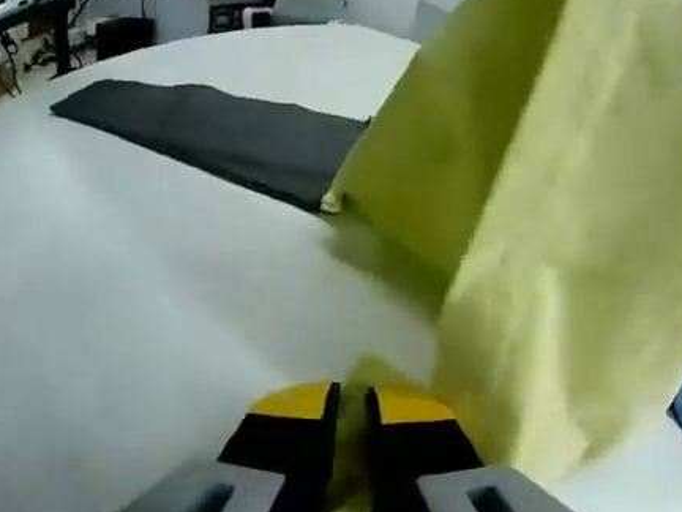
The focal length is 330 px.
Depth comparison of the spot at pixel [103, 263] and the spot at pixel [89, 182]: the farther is the spot at pixel [89, 182].
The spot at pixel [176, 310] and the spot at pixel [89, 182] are one hundred twenty-one millimetres apart.
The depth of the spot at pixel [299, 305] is one hundred forty-six millimetres.
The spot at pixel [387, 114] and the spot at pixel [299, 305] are ninety-seven millimetres apart.
